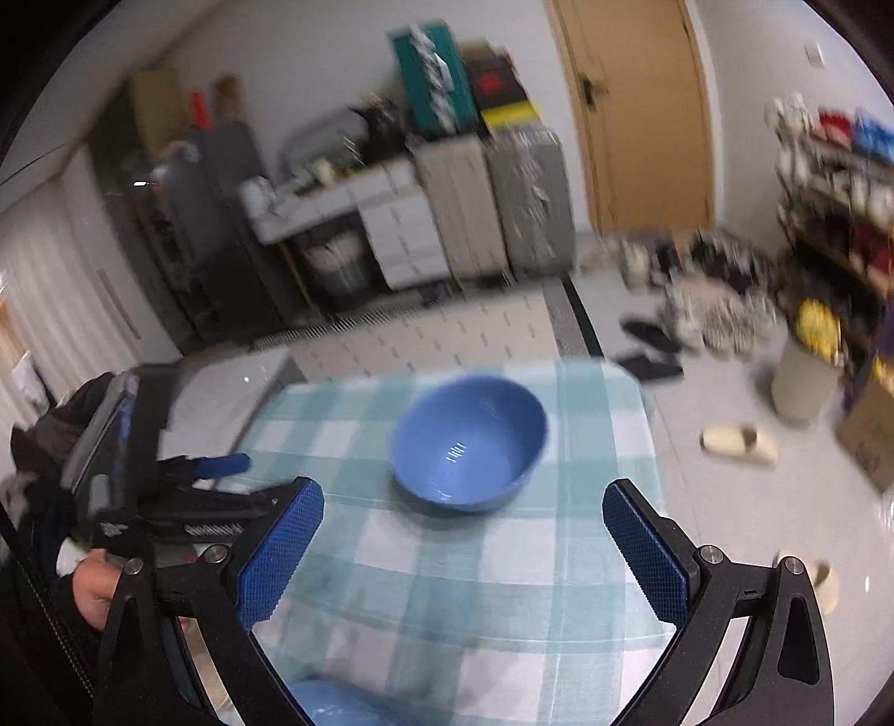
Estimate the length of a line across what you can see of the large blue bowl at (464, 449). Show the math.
Real span ≈ 15.9 cm
Edges: (409, 411), (529, 471)
Span in the image = √((529 − 409)² + (471 − 411)²) = 134 px
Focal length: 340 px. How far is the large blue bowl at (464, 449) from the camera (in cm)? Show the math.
Depth = focal length × real span ÷ span in the image = 340 × 15.9 ÷ 134 = 40.3 cm
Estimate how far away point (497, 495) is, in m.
0.293
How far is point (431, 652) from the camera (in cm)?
26.6
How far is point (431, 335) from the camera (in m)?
1.511
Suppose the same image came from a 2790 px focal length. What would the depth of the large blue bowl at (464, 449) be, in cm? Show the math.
Depth = focal length × real span ÷ span in the image = 2790 × 15.9 ÷ 134 = 331.1 cm
